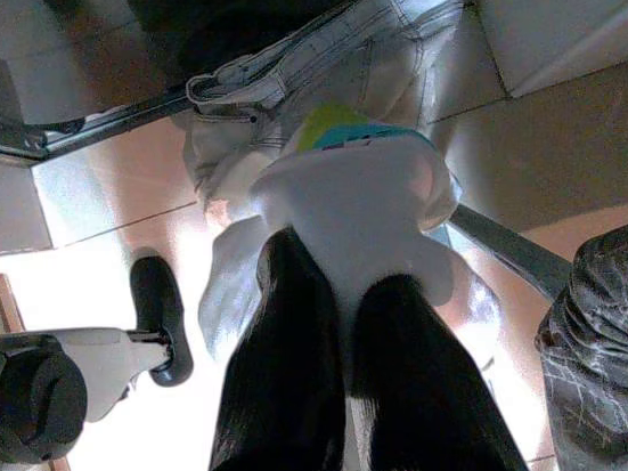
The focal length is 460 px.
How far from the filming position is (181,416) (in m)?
0.677

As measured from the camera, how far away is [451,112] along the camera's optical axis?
2.009 ft

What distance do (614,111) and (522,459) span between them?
666 mm

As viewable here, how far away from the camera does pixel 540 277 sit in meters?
0.299

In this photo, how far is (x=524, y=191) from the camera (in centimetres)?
61.3

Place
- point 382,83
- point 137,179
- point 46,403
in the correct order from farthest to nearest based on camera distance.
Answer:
point 137,179 > point 382,83 > point 46,403

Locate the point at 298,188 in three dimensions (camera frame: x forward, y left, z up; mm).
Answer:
(98, 3, 10)

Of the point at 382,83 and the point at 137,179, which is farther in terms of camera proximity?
the point at 137,179

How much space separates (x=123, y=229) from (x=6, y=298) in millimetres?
224

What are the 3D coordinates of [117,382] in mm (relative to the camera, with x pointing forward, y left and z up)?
(457, 198, -148)

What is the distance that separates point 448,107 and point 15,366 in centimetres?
55.3

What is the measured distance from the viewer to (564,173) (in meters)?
0.607

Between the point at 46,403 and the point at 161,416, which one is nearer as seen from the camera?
the point at 46,403

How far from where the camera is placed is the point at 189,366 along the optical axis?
0.659 metres

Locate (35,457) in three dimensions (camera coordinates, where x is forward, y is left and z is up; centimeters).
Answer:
(30.6, 18.9, -15.1)

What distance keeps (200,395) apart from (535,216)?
52.8 centimetres

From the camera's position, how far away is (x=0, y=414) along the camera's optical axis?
0.298 m

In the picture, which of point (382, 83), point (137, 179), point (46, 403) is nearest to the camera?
point (46, 403)

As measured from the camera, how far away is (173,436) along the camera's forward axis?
0.681m

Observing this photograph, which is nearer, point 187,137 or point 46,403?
point 46,403

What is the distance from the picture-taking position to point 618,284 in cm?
20.1

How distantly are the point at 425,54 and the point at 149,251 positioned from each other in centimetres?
45.4

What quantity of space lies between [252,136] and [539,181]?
0.379 m
